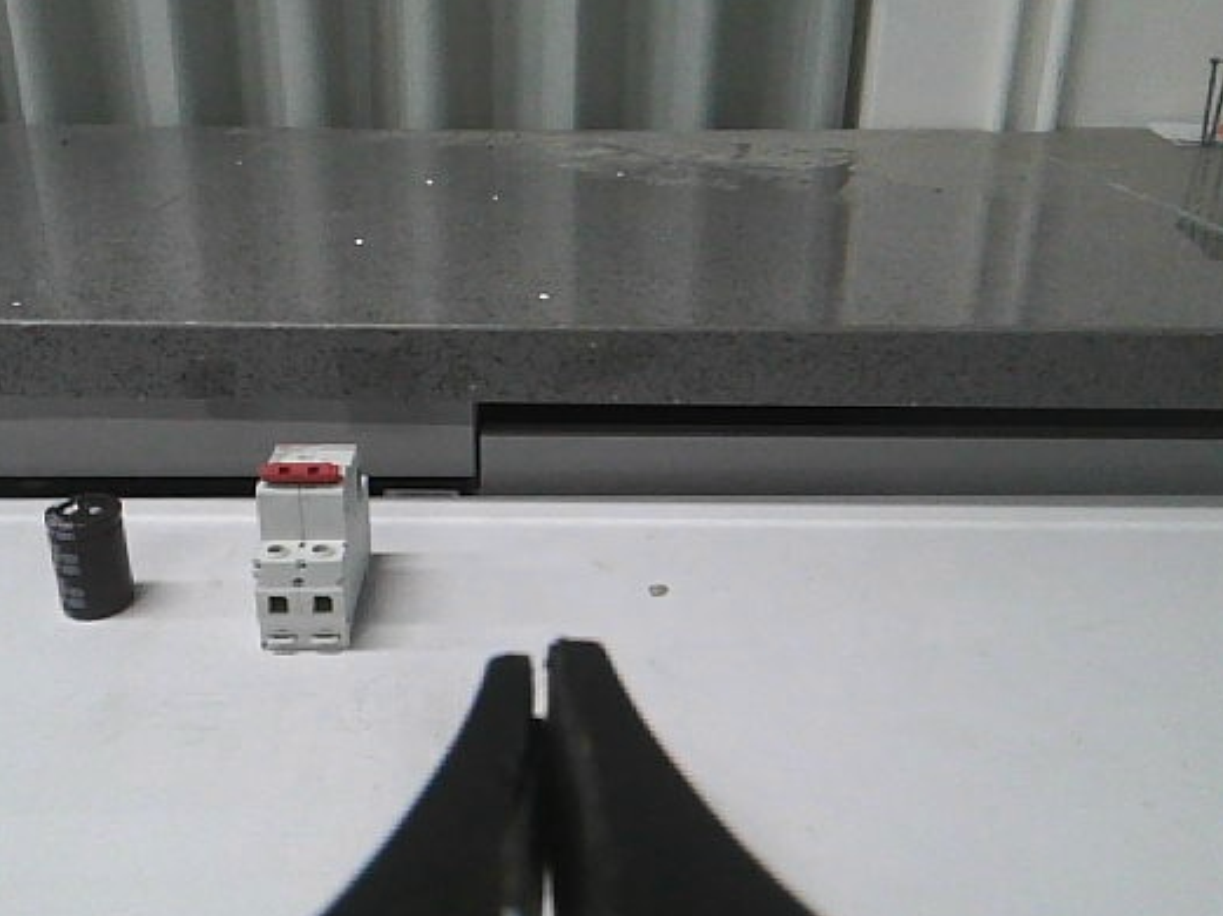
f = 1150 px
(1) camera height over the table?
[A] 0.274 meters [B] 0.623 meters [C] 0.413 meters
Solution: [A] 0.274 meters
